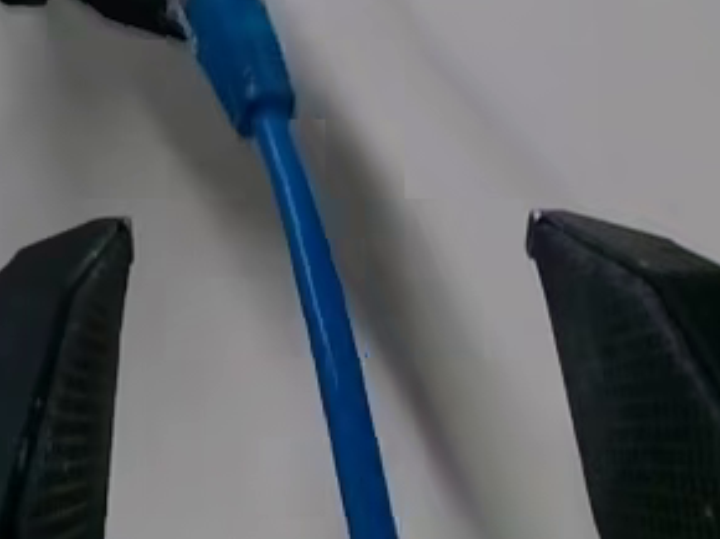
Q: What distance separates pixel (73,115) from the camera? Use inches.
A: 9.6 in
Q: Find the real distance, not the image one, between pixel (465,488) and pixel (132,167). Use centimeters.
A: 10.8 cm
